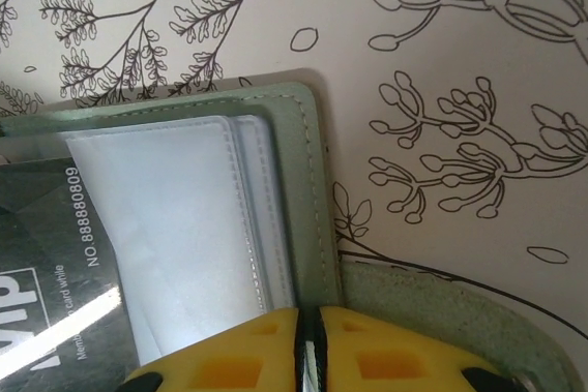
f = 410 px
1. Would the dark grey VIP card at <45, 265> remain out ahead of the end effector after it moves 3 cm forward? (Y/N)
N
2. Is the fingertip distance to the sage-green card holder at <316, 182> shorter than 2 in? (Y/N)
Y
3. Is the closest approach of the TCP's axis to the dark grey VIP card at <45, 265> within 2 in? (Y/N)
N
